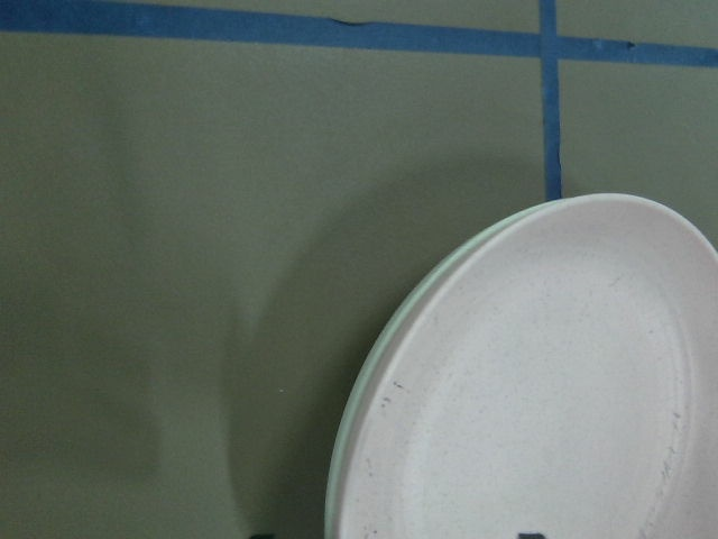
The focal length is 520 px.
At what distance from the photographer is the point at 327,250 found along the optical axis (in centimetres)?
19.1

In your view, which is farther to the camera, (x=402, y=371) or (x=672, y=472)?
(x=672, y=472)

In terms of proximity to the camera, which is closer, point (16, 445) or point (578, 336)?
point (16, 445)

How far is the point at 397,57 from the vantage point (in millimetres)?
196

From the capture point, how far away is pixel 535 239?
19.4 cm

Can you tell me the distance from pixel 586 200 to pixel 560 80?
7.1cm

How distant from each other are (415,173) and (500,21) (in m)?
0.074

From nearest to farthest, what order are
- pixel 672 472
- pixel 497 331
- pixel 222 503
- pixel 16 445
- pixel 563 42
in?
pixel 16 445 → pixel 222 503 → pixel 497 331 → pixel 563 42 → pixel 672 472

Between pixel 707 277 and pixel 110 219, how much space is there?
9.53 inches

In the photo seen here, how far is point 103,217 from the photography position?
6.33 inches

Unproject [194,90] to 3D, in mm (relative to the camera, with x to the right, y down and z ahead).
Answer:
(-53, -59, 168)

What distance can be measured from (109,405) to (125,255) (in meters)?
0.048

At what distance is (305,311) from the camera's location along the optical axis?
0.190 meters

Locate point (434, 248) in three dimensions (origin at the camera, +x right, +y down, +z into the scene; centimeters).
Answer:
(3.1, -0.9, 21.0)

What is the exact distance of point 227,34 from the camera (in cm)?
17.0

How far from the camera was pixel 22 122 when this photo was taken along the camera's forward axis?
150 millimetres

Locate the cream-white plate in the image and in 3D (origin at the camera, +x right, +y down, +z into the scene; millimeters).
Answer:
[356,395], at (-1, 41, 172)

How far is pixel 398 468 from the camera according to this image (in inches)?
7.47
